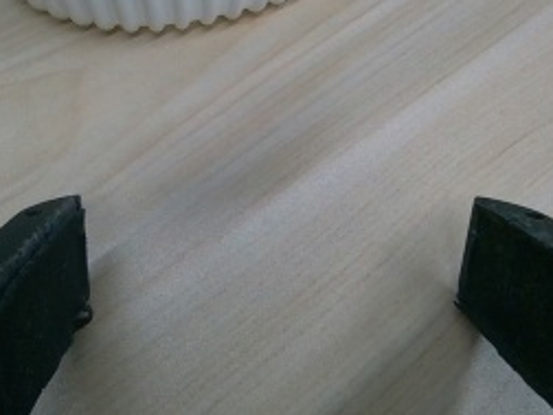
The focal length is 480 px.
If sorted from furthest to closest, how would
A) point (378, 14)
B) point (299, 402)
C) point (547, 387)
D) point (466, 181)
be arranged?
1. point (378, 14)
2. point (466, 181)
3. point (299, 402)
4. point (547, 387)

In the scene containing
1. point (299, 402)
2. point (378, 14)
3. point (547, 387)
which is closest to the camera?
point (547, 387)

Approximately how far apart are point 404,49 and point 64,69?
10.1 cm

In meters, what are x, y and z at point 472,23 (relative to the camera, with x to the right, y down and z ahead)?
(0.061, -0.057, 0.151)

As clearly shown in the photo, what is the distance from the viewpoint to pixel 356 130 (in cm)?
13.1

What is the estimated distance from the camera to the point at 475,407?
10.3 centimetres

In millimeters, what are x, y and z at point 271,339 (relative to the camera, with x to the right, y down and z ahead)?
(-1, 29, 105)

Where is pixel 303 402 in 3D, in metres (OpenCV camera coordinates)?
(0.005, 0.040, 0.101)

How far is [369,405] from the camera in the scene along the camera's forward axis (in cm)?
10.2

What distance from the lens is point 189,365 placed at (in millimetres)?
102

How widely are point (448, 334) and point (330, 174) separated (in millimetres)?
46

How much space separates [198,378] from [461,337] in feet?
0.191

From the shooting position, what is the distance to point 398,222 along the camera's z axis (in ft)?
0.394

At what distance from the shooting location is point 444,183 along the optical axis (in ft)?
0.412

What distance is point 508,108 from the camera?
0.137 meters

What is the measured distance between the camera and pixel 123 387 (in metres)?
0.099

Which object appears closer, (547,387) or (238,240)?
(547,387)

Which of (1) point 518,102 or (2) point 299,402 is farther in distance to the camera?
(1) point 518,102

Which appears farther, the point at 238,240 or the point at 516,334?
the point at 238,240

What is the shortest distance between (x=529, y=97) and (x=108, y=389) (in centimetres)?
13.4

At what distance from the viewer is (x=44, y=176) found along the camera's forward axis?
0.387 feet

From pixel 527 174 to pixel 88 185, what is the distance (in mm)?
113
